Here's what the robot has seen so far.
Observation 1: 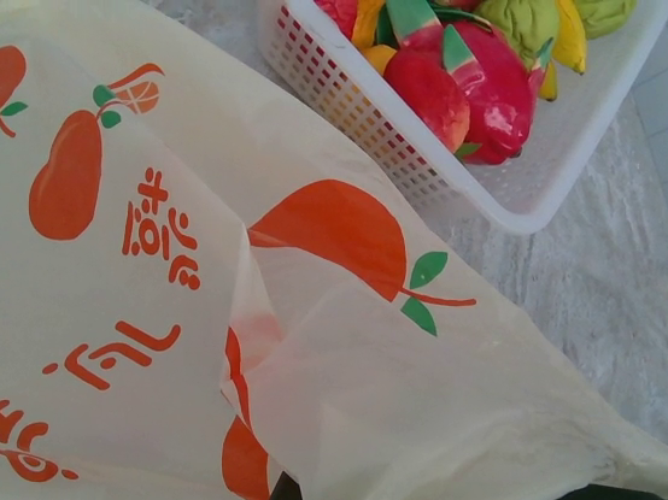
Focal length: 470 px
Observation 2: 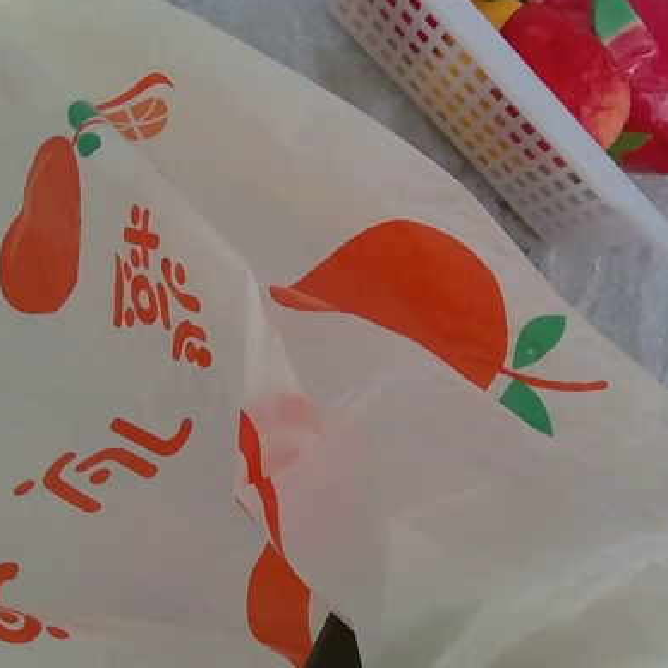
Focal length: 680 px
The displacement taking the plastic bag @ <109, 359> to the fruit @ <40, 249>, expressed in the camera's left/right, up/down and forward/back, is 1.0 in to the left, 1.4 in up and 0.2 in forward.
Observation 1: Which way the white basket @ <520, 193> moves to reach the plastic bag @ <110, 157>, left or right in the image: left.
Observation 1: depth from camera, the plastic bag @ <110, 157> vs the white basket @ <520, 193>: closer
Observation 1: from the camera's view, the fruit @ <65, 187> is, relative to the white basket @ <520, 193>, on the left.
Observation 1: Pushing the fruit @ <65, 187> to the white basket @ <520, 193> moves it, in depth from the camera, farther
